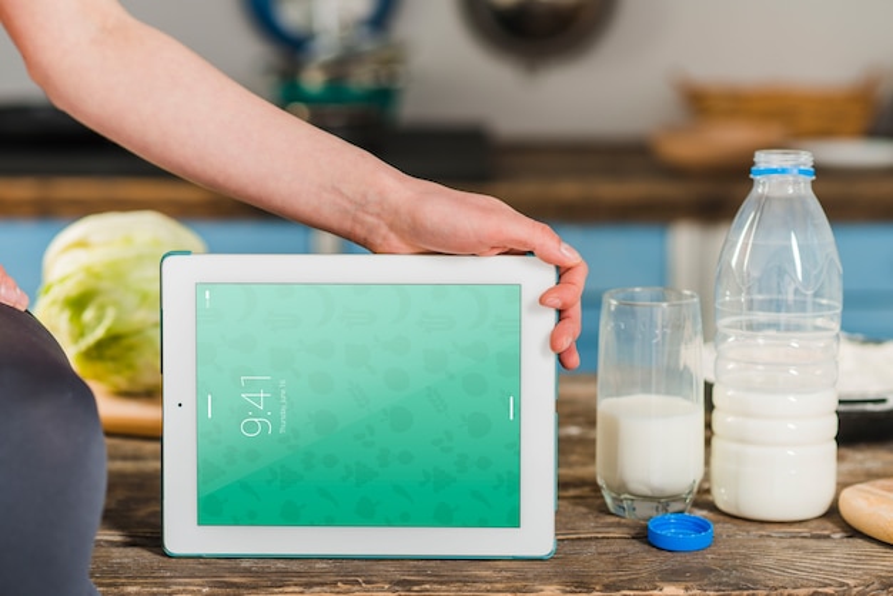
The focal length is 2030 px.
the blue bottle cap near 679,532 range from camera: 1.3 meters
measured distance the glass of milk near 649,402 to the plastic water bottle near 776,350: 0.1 meters
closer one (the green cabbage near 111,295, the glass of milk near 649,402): the glass of milk
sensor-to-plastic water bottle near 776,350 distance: 1.3 meters
